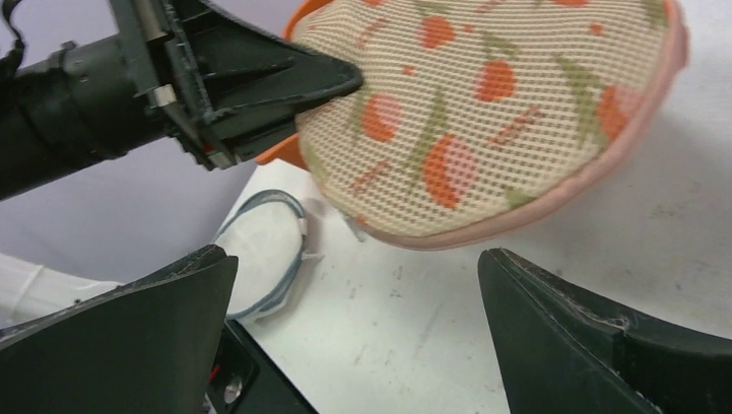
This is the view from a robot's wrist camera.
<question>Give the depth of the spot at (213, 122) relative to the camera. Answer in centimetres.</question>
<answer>Around 20.4 cm.</answer>
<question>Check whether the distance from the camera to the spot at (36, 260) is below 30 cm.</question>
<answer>Nope.</answer>
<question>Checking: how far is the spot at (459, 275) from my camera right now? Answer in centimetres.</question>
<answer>Around 36.9 cm.</answer>
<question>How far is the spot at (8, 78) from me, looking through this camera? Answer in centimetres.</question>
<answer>Around 20.8 cm.</answer>
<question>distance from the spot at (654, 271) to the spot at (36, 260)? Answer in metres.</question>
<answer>Around 0.811 m.</answer>
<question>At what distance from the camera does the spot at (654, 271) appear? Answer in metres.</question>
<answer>Around 0.267 m.</answer>
